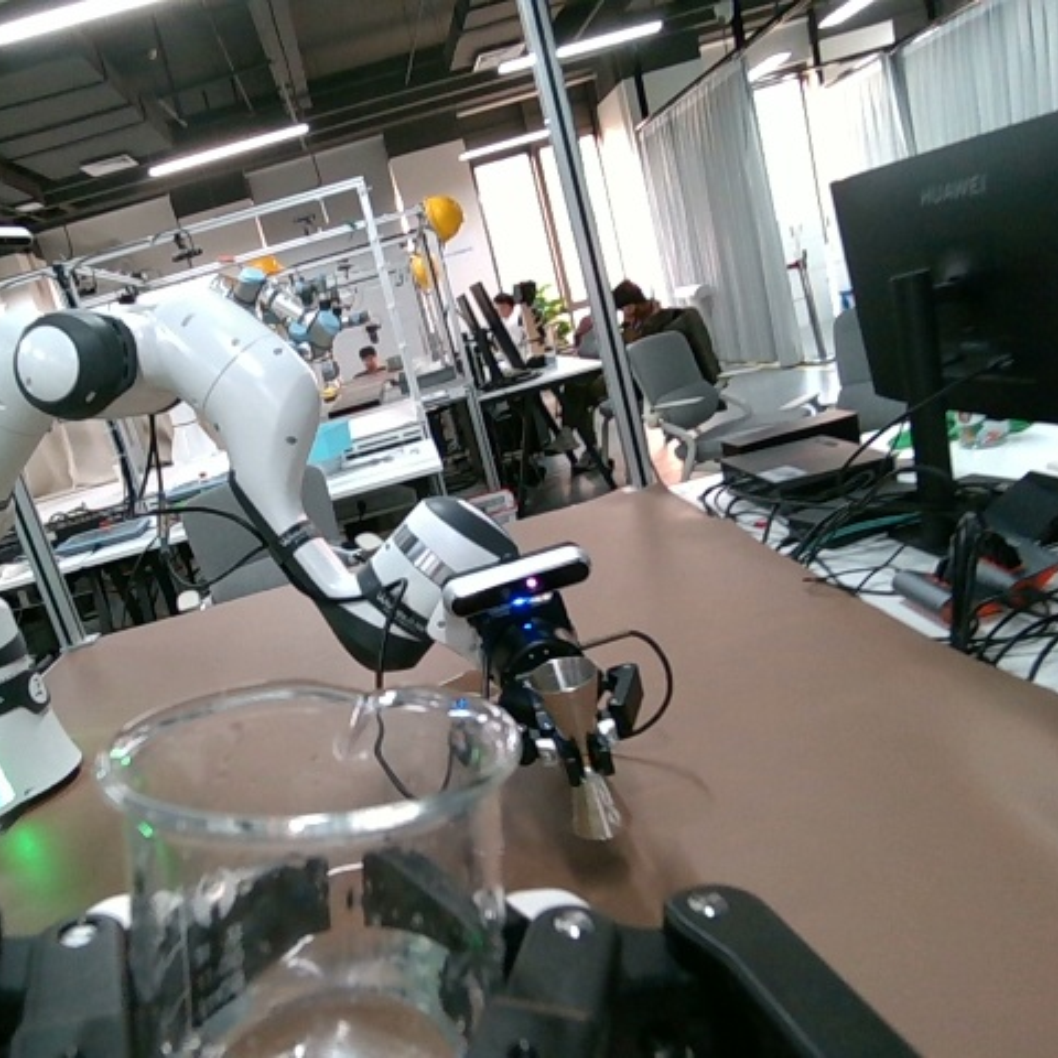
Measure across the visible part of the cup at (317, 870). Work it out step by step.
Physical size ≈ 4.8 cm
Opposite edges: (131, 870), (499, 870)
Apparent size = 499 - 131 = 368 px
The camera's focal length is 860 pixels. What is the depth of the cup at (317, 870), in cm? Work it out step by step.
Distance = focal length × physical size / apparent size = 860 × 4.8 / 368 = 11.2 cm
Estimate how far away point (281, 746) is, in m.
0.15
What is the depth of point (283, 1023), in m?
0.10
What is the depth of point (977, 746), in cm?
64.1
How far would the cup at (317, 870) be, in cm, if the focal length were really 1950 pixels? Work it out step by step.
Distance = focal length × physical size / apparent size = 1950 × 4.8 / 368 = 25.4 cm
